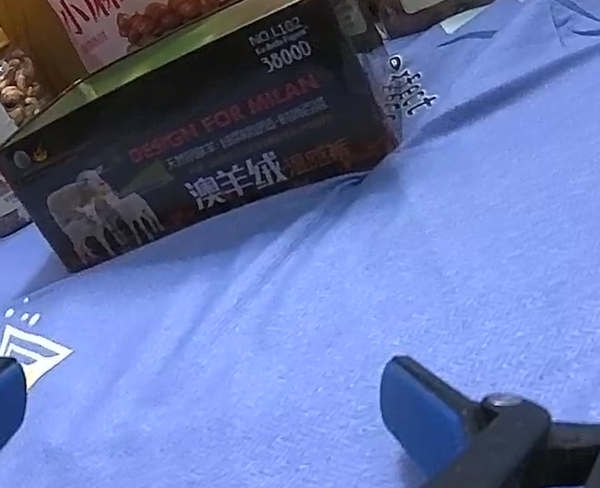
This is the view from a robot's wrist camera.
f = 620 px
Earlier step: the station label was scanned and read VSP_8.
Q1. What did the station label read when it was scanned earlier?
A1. VSP_8

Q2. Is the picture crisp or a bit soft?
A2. A bit soft and grainy

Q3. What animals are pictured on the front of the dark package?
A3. Pale sheep

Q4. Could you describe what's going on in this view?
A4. A dark printed box sits on a light blue cloth, with colorful food-style packaging behind it. The tips of a black and blue gripper reach in from the bottom of the view, and nothing is held between them.

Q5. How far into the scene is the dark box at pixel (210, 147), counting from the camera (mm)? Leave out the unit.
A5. 295

